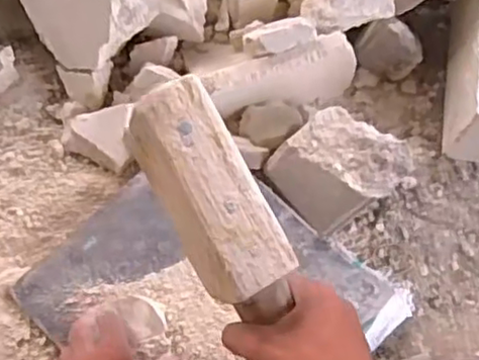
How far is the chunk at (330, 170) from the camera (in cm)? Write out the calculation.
Edge pixels: (314, 228), (406, 142)
Real size ≈ 12.9 cm
Apparent size = sqrt((406 - 314)^2 + (228 - 142)^2) = 126 px
Focal length ≈ 680 px
Depth = focal length * real size / apparent size = 680 * 12.9 / 126 = 69.6 cm
